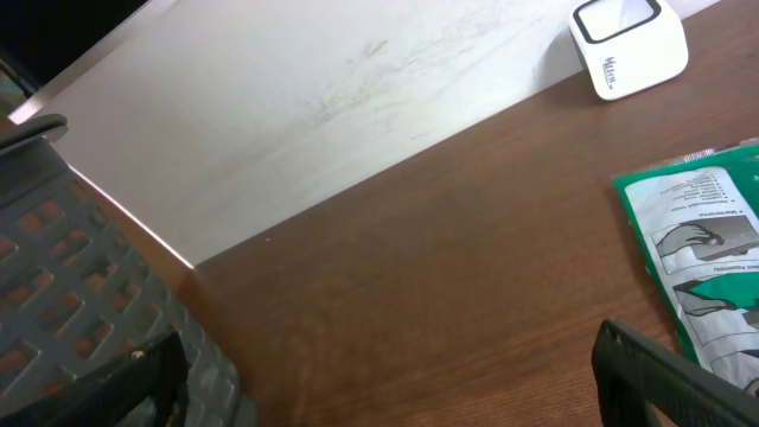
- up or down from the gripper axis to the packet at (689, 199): down
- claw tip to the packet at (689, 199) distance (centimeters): 27.7
